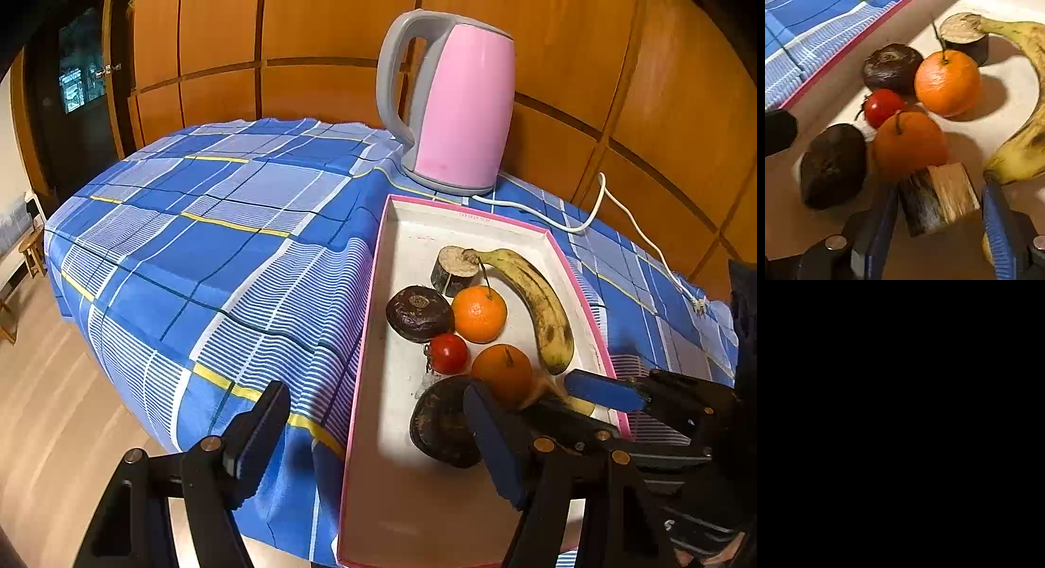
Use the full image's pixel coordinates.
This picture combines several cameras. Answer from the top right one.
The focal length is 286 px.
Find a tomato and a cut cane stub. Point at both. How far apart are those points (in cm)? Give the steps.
Tomato: at (884, 107), depth ≈ 16.2 cm
Cut cane stub: at (966, 37), depth ≈ 18.6 cm
Gap across the image ≈ 6.9 cm
Depth gap = 18.6 - 16.2 = 2.4 cm
Straight-line distance = sqrt(gap across the image^2 + depth gap^2) = sqrt(6.9^2 + 2.4^2) = 7.3 cm
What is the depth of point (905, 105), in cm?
17.1
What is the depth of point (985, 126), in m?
0.171
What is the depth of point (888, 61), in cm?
18.3
